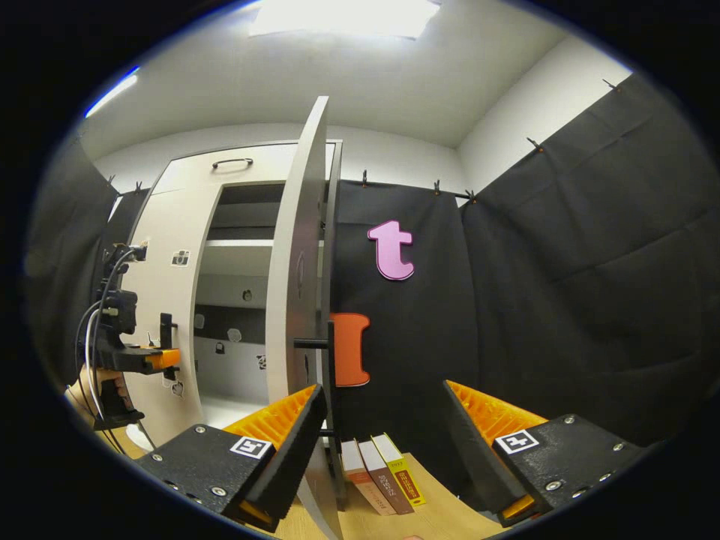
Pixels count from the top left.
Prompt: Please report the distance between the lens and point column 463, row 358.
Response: 79.1 centimeters

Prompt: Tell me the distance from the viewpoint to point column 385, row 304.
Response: 86.4 centimeters

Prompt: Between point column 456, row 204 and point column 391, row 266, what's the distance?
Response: 50.4 centimeters

